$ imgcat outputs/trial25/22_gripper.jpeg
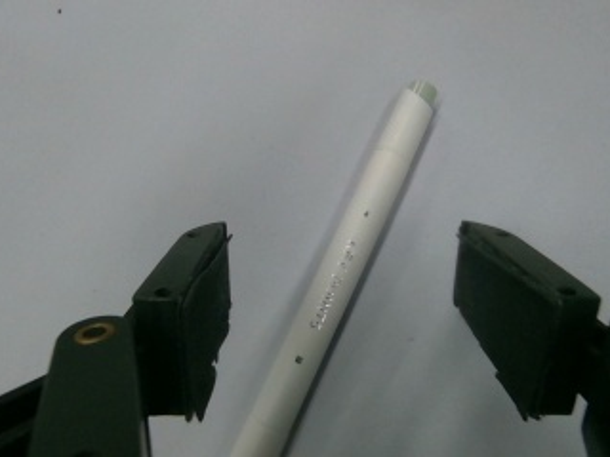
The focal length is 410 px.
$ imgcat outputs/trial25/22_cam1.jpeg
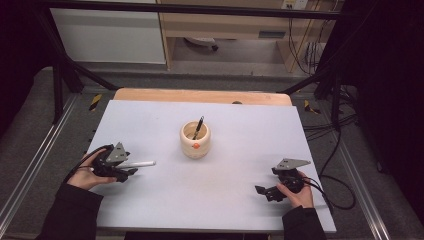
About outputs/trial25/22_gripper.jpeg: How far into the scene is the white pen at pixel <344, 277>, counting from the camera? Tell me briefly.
I'd say 12.5 centimeters.
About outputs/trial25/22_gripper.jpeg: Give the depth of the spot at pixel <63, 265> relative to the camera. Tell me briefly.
About 16.4 centimeters.
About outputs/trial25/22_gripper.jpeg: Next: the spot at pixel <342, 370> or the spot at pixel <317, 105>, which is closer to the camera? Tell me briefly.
The spot at pixel <342, 370> is closer.
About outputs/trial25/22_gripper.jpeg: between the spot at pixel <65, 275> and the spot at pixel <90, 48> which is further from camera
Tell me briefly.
The spot at pixel <90, 48> is further.
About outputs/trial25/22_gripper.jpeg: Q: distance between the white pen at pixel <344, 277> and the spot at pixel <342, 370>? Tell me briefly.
2.9 centimeters or so.
